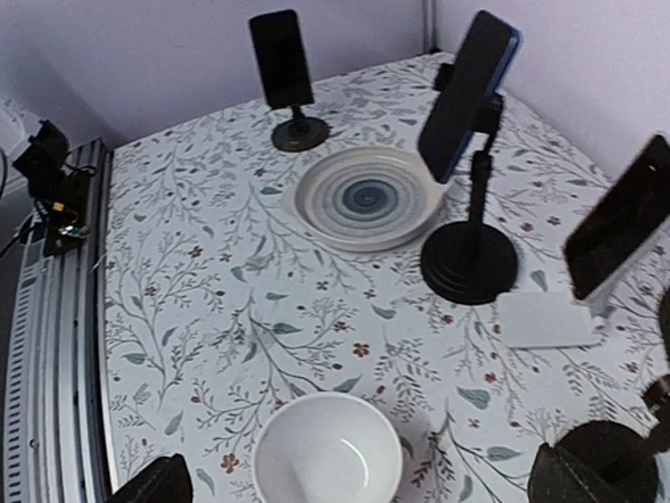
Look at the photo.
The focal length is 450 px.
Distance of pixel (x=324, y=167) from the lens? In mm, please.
613 millimeters

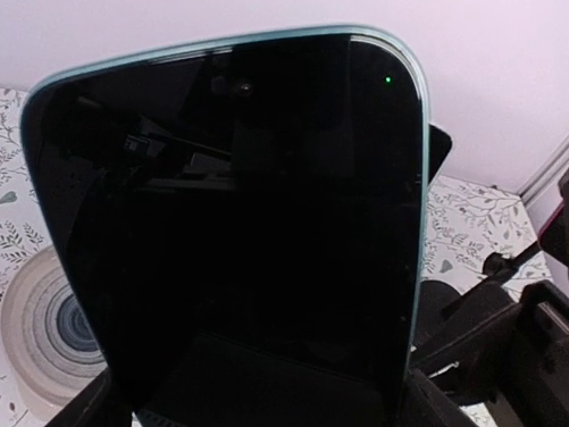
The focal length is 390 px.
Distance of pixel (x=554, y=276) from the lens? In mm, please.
622 millimeters

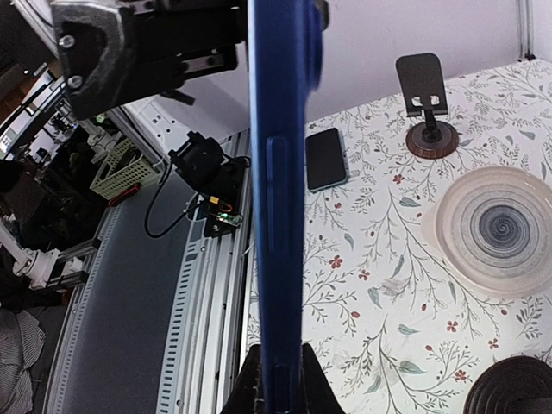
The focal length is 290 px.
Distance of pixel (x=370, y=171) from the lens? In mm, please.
465 millimeters

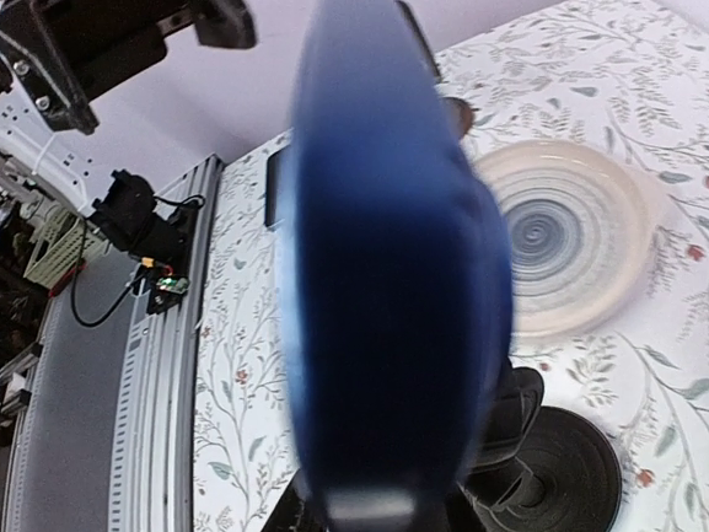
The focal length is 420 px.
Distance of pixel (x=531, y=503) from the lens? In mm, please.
206 millimeters

